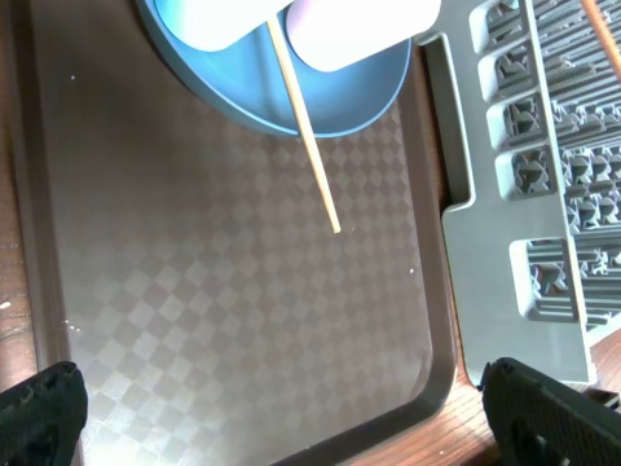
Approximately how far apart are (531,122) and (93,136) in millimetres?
305

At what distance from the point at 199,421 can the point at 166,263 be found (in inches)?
3.74

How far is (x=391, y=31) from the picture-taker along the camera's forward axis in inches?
10.14

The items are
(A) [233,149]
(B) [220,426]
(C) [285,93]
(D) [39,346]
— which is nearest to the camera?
(D) [39,346]

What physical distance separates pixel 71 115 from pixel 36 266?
8.2 cm

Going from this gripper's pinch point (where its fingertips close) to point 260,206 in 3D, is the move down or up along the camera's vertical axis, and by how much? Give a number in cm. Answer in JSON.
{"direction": "up", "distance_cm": 5.2}

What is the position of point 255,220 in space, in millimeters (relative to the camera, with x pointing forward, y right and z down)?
(277, -37, -8)

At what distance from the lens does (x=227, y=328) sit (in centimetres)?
25.8

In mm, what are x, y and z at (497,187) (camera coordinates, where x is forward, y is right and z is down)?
(347, 149, -37)

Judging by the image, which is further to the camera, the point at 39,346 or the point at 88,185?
the point at 88,185

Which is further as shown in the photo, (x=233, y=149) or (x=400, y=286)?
(x=400, y=286)

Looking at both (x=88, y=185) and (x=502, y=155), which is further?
(x=502, y=155)

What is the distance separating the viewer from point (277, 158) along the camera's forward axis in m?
0.29

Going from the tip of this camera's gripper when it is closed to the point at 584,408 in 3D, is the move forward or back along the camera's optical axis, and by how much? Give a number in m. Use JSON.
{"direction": "back", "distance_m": 0.024}

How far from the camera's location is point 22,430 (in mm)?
73

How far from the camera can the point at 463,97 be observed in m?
0.36

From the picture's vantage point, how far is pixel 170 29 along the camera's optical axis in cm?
23.8

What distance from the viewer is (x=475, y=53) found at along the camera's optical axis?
34.7 cm

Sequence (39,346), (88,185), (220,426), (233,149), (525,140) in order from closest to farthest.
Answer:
(39,346)
(88,185)
(220,426)
(233,149)
(525,140)

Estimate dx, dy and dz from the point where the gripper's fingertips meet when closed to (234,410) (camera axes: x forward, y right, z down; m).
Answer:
(0.161, -0.039, 0.076)

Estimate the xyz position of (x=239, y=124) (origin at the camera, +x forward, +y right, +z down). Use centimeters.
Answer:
(27.7, -4.7, -7.2)

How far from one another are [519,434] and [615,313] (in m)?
0.41

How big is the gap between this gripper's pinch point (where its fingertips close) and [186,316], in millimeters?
163

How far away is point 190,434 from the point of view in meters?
0.24

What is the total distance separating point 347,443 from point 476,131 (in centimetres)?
26.3

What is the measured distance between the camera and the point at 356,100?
296mm

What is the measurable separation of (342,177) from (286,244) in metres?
0.07
